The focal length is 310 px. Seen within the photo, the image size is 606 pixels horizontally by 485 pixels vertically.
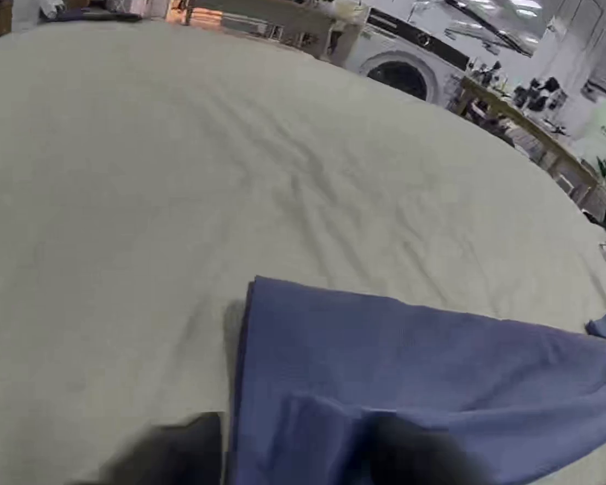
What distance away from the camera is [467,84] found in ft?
4.672

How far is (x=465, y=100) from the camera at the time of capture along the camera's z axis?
1530mm

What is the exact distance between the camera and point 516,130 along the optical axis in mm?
3734

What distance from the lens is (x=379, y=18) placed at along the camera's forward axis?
3.992 ft

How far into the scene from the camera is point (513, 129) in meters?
3.725

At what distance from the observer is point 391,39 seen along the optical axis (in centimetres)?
127.7

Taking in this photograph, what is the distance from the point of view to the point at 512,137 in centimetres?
377.2

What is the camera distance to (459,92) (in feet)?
4.878

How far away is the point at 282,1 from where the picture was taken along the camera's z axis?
1.201 metres
